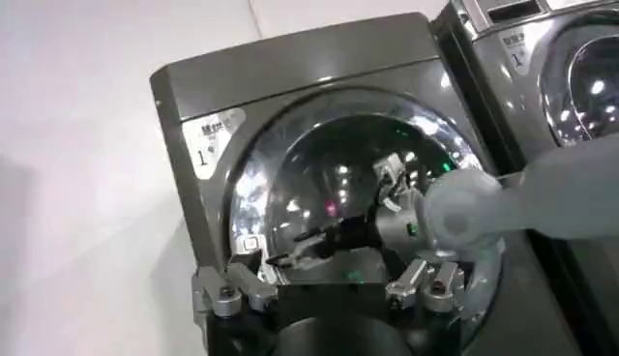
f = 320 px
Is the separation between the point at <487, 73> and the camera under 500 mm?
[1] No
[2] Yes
1
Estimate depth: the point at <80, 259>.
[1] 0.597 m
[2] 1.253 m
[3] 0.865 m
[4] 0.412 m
2
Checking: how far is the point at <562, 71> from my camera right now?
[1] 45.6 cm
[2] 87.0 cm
2
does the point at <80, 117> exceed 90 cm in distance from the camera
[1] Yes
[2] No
1
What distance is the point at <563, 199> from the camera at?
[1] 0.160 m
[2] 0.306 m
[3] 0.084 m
2
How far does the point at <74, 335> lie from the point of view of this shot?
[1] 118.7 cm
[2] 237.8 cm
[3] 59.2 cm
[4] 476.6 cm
1
